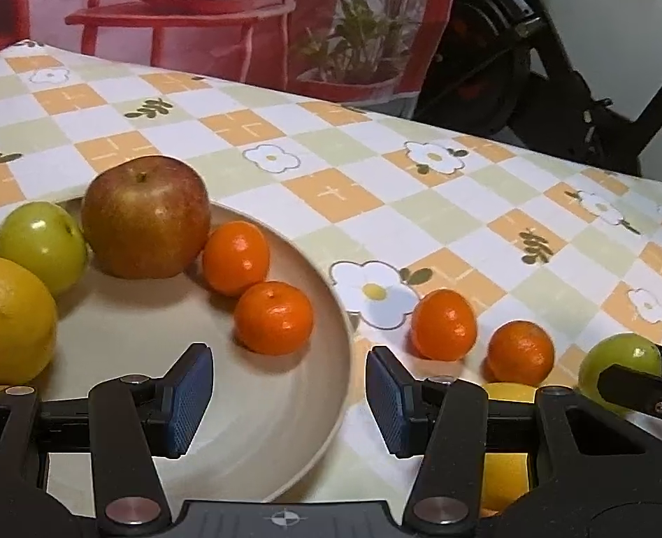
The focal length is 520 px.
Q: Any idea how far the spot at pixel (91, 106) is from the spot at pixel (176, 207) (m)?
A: 0.238m.
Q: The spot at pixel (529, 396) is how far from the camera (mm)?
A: 195mm.
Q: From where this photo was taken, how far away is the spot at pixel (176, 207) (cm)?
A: 23.4cm.
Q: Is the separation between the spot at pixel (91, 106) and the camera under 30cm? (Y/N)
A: N.
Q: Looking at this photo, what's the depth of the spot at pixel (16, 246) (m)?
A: 0.206m.
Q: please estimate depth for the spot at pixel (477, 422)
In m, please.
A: 0.090m.
